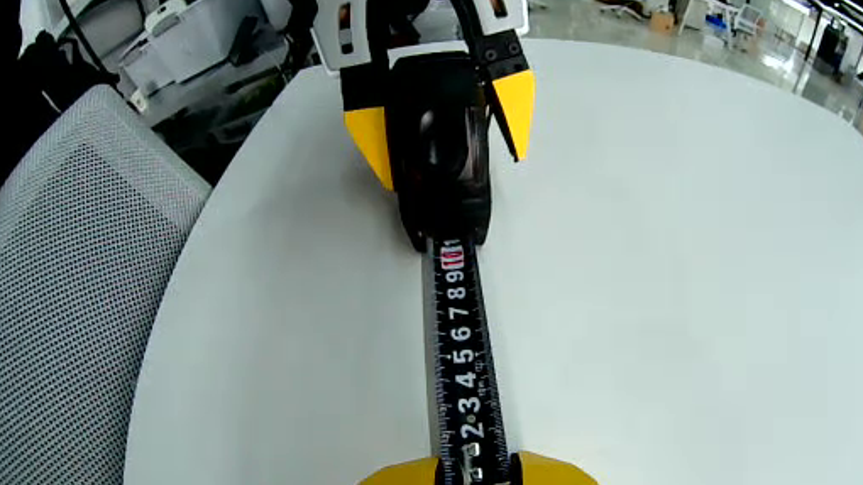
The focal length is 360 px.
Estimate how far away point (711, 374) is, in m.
0.139
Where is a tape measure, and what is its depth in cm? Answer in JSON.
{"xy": [472, 450], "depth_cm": 11.0}
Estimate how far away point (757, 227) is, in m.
0.192
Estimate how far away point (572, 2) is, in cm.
315.9
